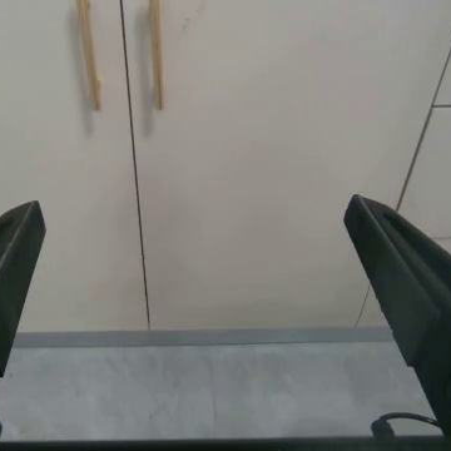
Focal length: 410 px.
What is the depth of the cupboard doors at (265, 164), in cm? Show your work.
Real size ≈ 36.6 cm
Edges: (138, 164), (409, 164)
Apparent size = 409 - 138 = 271 px
Distance = focal length · real size / apparent size = 410 · 36.6 / 271 = 55.4 cm
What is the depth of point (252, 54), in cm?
47.1
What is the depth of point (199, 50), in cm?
46.8
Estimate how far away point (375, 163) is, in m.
0.553
